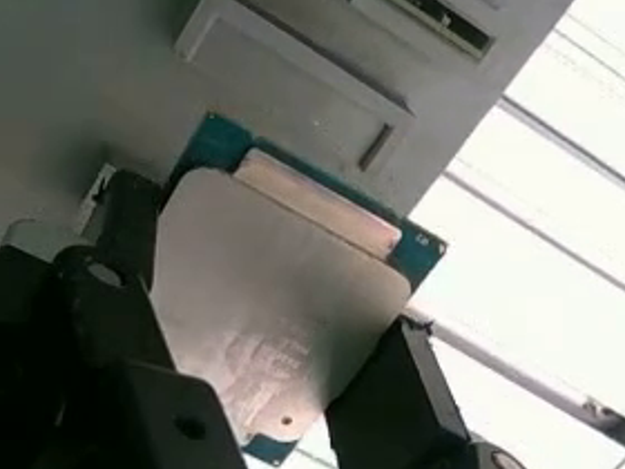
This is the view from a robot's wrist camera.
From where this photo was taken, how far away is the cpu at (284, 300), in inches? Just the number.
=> 5.6
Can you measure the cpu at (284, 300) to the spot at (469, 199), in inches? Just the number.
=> 4.4
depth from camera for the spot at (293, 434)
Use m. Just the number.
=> 0.152
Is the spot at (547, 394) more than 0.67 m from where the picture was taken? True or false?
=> False.
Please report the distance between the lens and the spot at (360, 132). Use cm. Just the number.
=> 21.2
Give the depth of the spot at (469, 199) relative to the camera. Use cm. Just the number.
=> 24.1
